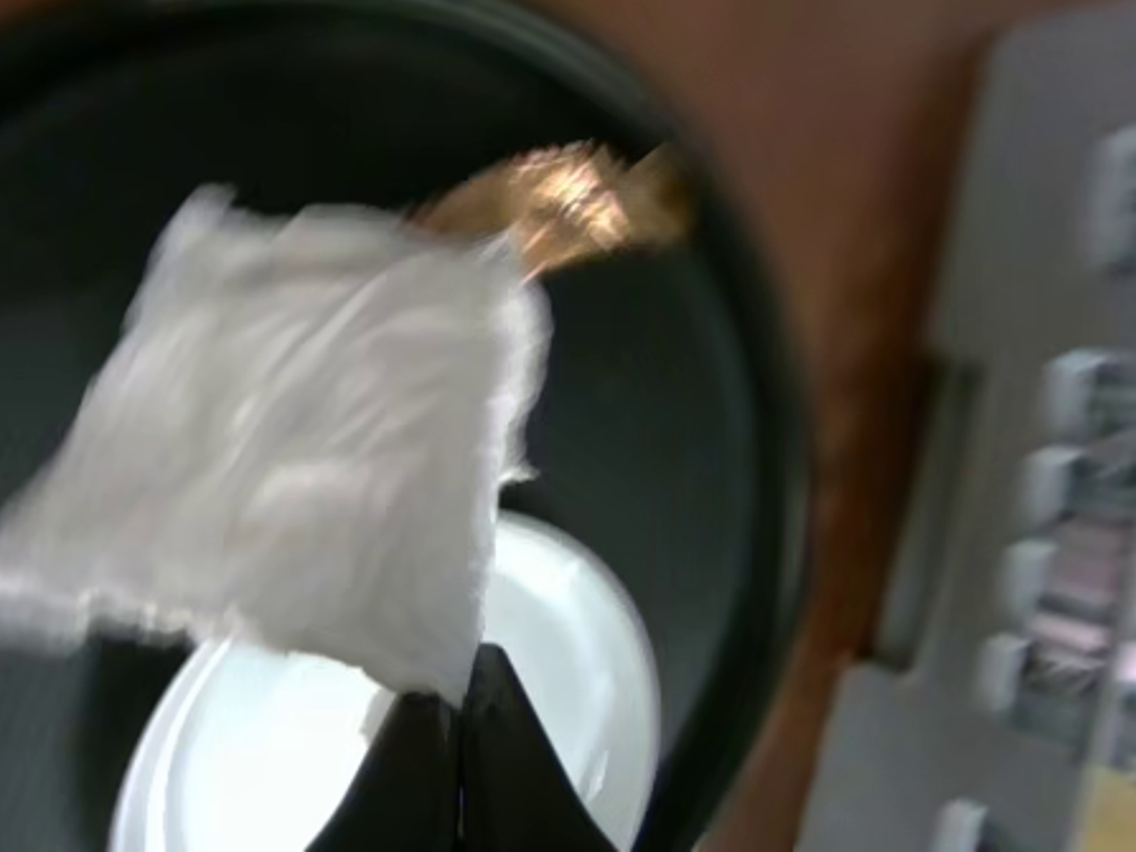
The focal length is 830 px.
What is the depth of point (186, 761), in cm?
23.8
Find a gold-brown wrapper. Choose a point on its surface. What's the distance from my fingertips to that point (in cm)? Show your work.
Where the fingertips would meet: at (461, 689), depth ≈ 9.5 cm
Gold-brown wrapper: at (583, 207), depth ≈ 27.5 cm
Ahead = object depth − fingertip depth = 27.5 − 9.5 = 18.0 cm
Right of the fingertips ≈ 3.9 cm
Down from the fingertips ≈ -9.7 cm
Straight-line distance = √(ahead² + right² + down²) = √(18.0² + 3.9² + (-9.7)²) = 20.8 cm
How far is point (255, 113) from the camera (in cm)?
23.8
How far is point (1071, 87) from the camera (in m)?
0.36
